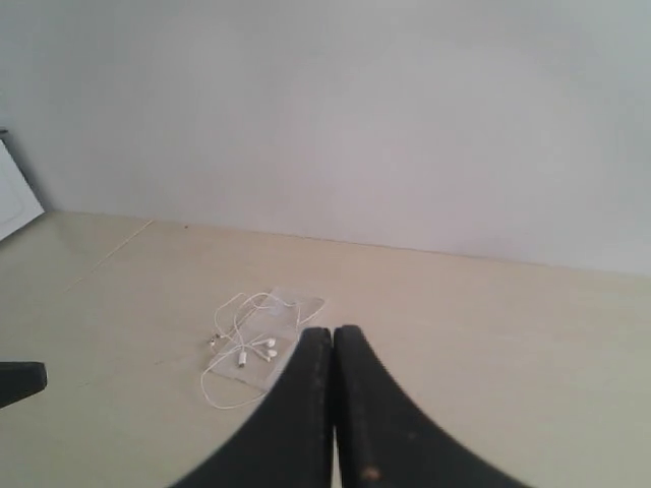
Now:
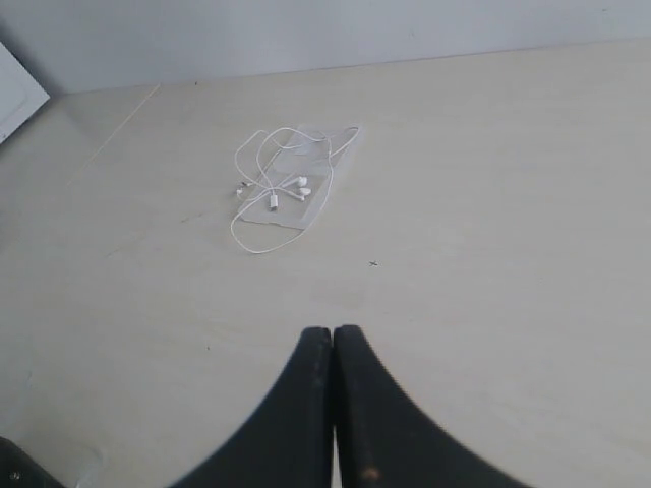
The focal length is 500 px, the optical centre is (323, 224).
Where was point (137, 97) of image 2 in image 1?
[130, 228]
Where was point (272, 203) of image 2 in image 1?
[240, 360]
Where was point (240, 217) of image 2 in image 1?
[211, 369]
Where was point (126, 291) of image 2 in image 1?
[90, 428]
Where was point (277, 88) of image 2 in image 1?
[259, 247]
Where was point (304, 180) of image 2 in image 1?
[273, 342]
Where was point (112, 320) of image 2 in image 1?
[72, 458]
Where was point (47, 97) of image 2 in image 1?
[41, 211]
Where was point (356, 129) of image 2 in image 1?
[323, 301]
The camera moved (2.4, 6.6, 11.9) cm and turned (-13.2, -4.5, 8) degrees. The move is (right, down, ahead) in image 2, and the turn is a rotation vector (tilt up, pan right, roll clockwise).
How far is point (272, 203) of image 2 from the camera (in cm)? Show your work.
Match in image 1: (240, 360)
Lens distortion: small
Without the rotation = (240, 360) rotated by (13.2, 4.5, -8) degrees = (293, 248)
Shift in y = 248 - 203 = 45 px
Pixels from centre = 248 - 224 = 24 px
Depth = (focal length * move down - pixels from centre * move ahead) / shift = (500 * 6.6 - 24 * 11.9) / 45 = (3300 - 285.6) / 45 = 3014.4 / 45 = 67.0 cm
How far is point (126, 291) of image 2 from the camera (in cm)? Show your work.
Match in image 1: (90, 428)
Lens distortion: small
Without the rotation = (90, 428) rotated by (13.2, 4.5, -8) degrees = (170, 324)
Shift in x = 170 - 126 = 44 px
Pixels from centre = 170 - 323 = -153 px
Depth = (focal length * move right - pixels from centre * move ahead) / shift = (500 * 2.4 - (-153) * 11.9) / 44 = (1200 - (-1820.7)) / 44 = 3020.7 / 44 = 68.7 cm
